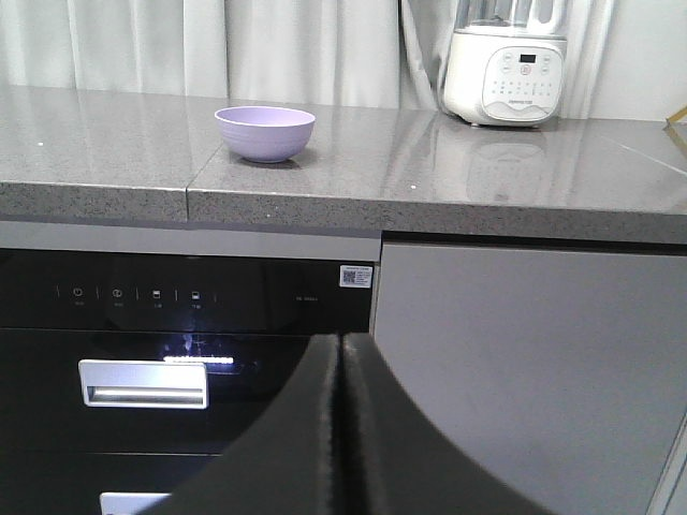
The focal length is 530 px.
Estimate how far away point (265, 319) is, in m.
0.682
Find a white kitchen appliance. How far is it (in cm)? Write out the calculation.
Location: (505, 72)
Edges: (448, 62), (563, 62)
Size in pixels = 563 - 448 = 115 px
Physical size ≈ 21.5 cm
Depth = focal length * physical size / size in pixels = 530 * 21.5 / 115 = 99.1 cm
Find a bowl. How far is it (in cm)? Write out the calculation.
Location: (263, 133)
Edges: (221, 134), (310, 134)
Size in pixels = 310 - 221 = 89 px
Physical size ≈ 11.3 cm
Depth = focal length * physical size / size in pixels = 530 * 11.3 / 89 = 67.3 cm
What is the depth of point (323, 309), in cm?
67.9
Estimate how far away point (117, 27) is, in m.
1.126
